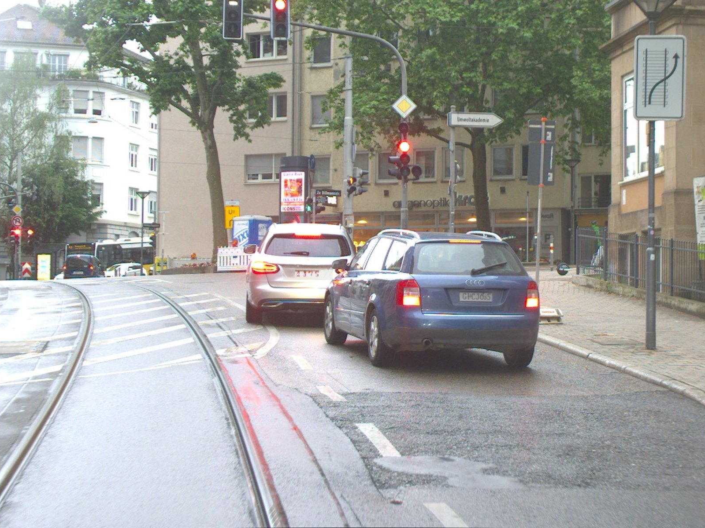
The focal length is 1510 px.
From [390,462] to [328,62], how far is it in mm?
64527

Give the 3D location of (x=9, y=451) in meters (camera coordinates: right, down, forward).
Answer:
(-2.25, 1.22, 9.91)

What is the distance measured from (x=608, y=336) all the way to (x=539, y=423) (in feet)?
27.1

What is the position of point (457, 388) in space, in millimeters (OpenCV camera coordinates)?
(1001, 1179, 14407)

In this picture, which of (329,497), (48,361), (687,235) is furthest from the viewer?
(687,235)

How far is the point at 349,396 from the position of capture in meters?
13.7

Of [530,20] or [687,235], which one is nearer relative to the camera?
[687,235]

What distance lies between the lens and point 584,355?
18.0 metres

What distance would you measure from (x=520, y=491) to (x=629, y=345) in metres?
10.1

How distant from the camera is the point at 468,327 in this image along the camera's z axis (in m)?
15.2

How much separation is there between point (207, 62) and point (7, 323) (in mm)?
43102

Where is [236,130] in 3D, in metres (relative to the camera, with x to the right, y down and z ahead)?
(-5.77, -6.65, 75.27)

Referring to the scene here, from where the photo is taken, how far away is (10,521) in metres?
7.61

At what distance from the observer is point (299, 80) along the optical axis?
7362 centimetres

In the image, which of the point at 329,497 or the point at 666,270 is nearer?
the point at 329,497

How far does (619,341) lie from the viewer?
19.2 meters

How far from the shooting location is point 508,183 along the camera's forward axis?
222 ft

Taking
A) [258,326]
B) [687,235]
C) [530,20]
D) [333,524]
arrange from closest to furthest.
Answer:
[333,524] → [258,326] → [687,235] → [530,20]

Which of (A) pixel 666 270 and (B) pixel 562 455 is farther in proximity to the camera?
(A) pixel 666 270

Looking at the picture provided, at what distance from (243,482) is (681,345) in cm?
1082

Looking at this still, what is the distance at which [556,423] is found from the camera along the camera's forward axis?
11894 millimetres

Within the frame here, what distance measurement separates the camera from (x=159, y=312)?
23743 mm

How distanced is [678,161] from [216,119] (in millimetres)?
37671
